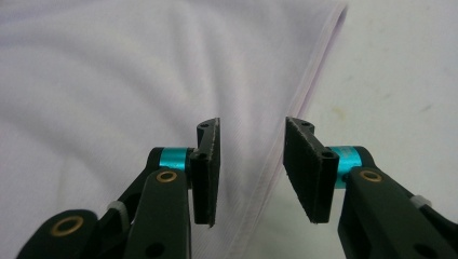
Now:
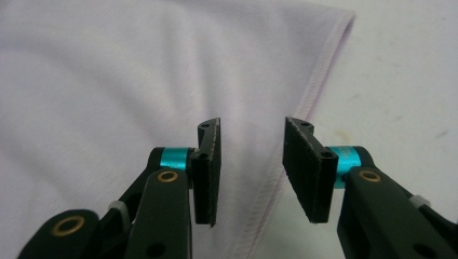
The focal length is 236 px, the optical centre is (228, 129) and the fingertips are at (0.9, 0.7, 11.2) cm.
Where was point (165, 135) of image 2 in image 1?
[180, 115]
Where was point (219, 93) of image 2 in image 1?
[226, 78]
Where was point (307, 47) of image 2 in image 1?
[305, 35]
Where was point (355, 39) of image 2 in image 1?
[348, 27]
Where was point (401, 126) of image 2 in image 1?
[390, 102]
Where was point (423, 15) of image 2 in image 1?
[410, 5]
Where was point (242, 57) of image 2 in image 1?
[245, 46]
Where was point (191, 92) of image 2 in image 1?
[200, 77]
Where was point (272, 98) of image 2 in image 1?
[274, 81]
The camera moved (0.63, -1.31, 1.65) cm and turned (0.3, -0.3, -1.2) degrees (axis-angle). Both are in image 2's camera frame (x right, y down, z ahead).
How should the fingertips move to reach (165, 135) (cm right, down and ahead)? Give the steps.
Match in image 1: (180, 115)
Lens distortion: small
Without the rotation = (180, 115) rotated by (-0.3, 0.3, 1.2) degrees = (182, 115)
Shift in y = 115 - 135 = -20 px
Pixels from centre = 115 - 129 = -14 px
Depth = (focal length * move down - pixels from centre * move ahead) / shift = (236 * (-1.31) - (-14) * 1.65) / (-20) = (-309.16 - (-23.1)) / (-20) = -286.06 / (-20) = 14.3 cm
Right of the camera = (x - centre x) * depth / focal length = (165 - 228) * 14.3 / 236 = -3.8 cm
Down from the camera = (y - centre y) * depth / focal length = (135 - 129) * 14.3 / 236 = 0.4 cm
Offset = (right, down, depth) - fingertips = (-3.8, 0.4, 14.3) - (0.9, 0.7, 11.2) = (-4.7, -0.3, 3.1) cm
Would the fingertips close on that exact spot? no
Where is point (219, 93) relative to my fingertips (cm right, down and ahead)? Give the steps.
Match in image 1: (226, 78)
Lens distortion: small
Without the rotation = (226, 78) rotated by (-0.3, 0.3, 1.2) degrees = (228, 79)
Shift in y = 79 - 93 = -14 px
Pixels from centre = 79 - 129 = -50 px
Depth = (focal length * move down - pixels from centre * move ahead) / shift = (236 * (-1.31) - (-50) * 1.65) / (-14) = (-309.16 - (-82.5)) / (-14) = -226.66 / (-14) = 16.2 cm
Right of the camera = (x - centre x) * depth / focal length = (219 - 228) * 16.2 / 236 = -0.6 cm
Down from the camera = (y - centre y) * depth / focal length = (93 - 129) * 16.2 / 236 = -2.5 cm
Offset = (right, down, depth) - fingertips = (-0.6, -2.5, 16.2) - (0.9, 0.7, 11.2) = (-1.5, -3.2, 5.0) cm
Would the fingertips close on that exact spot? no
